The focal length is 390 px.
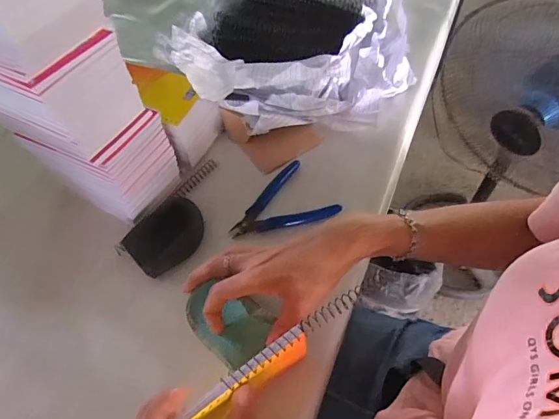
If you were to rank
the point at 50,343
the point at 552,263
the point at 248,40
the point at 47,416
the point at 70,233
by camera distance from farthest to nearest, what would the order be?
the point at 248,40 → the point at 70,233 → the point at 50,343 → the point at 47,416 → the point at 552,263

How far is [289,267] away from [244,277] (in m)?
0.041

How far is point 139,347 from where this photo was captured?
0.380m

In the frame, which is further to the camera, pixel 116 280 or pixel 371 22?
pixel 371 22

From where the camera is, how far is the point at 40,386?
0.363 metres

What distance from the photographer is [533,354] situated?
0.778 ft

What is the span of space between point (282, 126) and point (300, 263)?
0.757ft

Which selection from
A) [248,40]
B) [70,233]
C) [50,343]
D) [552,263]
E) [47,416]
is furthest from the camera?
[248,40]

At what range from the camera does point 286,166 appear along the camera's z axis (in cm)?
48.3

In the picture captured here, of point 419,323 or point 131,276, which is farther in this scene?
point 419,323

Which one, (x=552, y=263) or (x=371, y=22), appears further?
(x=371, y=22)

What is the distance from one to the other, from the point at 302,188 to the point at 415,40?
326 mm

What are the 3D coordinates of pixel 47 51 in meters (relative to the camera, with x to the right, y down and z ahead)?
(-0.167, -0.114, 0.283)

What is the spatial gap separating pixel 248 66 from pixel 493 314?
355mm

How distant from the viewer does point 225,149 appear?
508 millimetres

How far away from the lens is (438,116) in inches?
56.66

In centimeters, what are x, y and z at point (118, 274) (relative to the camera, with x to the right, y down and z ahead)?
(-17.0, 6.9, 41.5)

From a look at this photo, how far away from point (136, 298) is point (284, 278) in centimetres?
17.1

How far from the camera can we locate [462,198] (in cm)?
138.3

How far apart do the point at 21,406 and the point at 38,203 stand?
0.737 ft

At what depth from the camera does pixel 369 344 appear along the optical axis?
516 millimetres

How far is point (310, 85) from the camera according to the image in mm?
477

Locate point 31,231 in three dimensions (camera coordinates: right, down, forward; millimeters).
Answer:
(-284, 26, 450)
